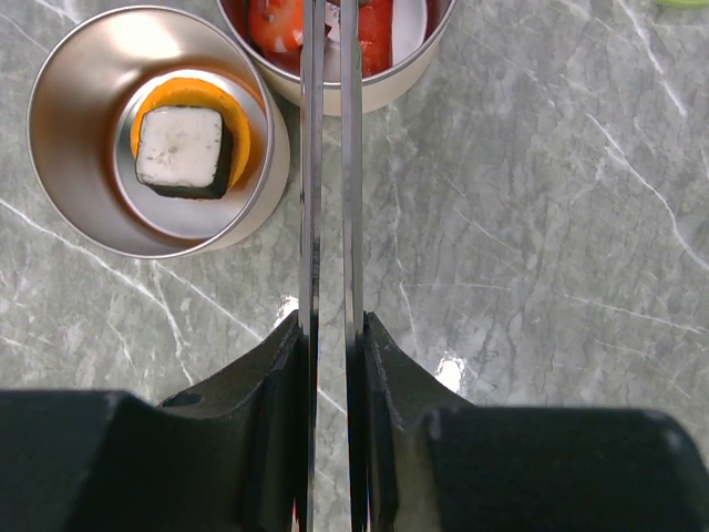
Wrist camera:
Q: What is the distance between the camera and point (459, 343)? Measure in millimeters. No need to be exact. Format: JSON
A: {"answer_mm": 270}
Q: What is the depth value of point (401, 143)? Measure in millimeters. No need to be exact. Format: JSON
A: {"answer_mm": 260}
Q: Where along the depth axis is point (269, 24), counting from the camera? Measure in millimeters. No need to be exact. Format: JSON
A: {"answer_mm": 230}
